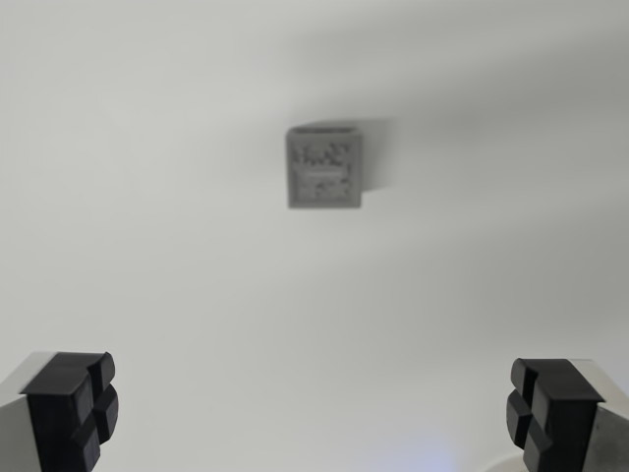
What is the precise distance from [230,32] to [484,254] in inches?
10.84

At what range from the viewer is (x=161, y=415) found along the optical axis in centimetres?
48.2

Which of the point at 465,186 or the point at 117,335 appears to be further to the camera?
the point at 117,335

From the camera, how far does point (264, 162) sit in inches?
16.15

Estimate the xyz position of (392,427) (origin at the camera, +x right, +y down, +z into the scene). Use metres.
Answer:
(0.069, 0.184, 0.484)

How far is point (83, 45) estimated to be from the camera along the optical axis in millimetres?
386

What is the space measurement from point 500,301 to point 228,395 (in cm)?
26.7

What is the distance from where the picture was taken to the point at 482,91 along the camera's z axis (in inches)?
15.43

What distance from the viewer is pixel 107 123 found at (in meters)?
0.403

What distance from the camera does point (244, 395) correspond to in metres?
0.476

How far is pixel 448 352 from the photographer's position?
460mm

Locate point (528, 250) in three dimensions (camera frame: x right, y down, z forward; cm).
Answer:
(17.8, 1.1, 43.1)

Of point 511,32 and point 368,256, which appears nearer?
point 511,32

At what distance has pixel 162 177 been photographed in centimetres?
41.5

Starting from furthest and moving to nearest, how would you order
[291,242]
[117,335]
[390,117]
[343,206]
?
[117,335], [291,242], [390,117], [343,206]

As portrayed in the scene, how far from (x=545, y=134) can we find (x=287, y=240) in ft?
0.747

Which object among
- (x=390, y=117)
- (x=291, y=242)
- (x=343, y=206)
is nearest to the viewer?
(x=343, y=206)

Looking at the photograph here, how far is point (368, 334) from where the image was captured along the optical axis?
456mm

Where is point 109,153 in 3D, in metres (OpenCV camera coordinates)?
(-0.173, -0.069, 0.410)

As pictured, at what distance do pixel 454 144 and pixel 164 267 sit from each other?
0.880 feet

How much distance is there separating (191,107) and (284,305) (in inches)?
7.32

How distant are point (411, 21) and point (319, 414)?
356 mm
